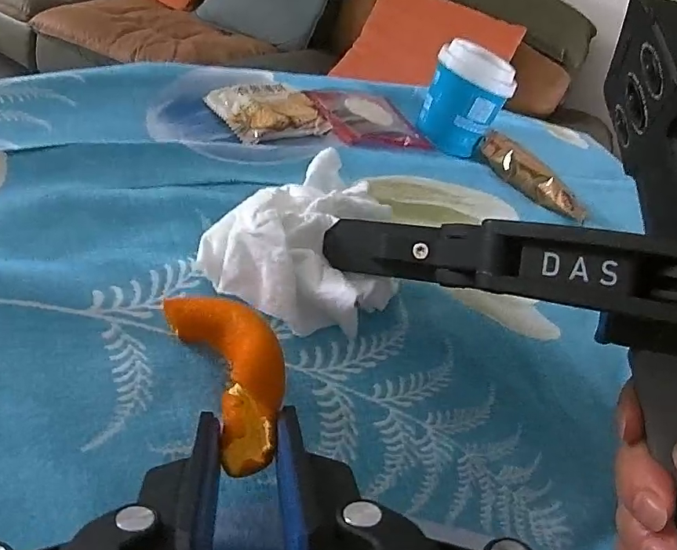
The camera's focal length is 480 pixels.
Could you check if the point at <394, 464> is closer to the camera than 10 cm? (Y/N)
N.
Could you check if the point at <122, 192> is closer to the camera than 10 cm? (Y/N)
N.
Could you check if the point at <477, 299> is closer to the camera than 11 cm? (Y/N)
N.
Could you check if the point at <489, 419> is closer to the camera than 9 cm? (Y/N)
N.
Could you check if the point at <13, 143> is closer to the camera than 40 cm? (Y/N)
Y.
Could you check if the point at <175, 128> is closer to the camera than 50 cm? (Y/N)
Y.
